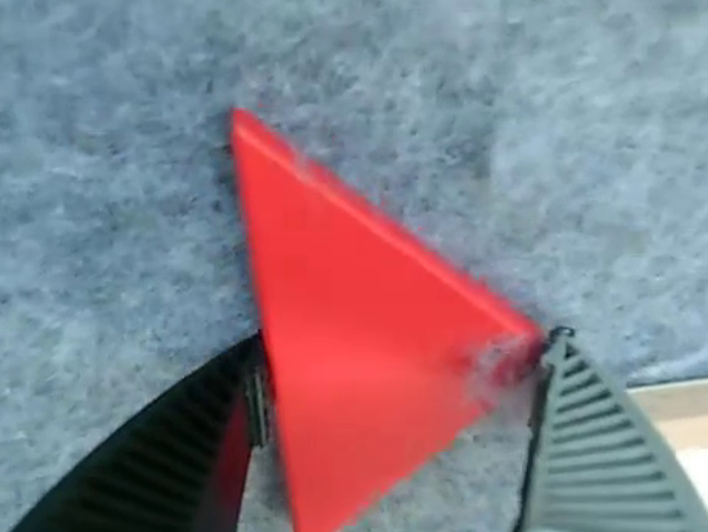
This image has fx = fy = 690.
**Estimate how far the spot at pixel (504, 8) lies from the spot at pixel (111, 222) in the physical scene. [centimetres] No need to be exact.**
6 cm

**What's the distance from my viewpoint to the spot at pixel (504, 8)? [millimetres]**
92 mm

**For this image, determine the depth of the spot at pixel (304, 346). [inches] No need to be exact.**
5 in

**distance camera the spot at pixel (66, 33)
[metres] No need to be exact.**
0.09 m

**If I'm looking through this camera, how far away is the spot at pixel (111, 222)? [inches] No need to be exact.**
4 in

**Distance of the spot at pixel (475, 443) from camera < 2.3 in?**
no

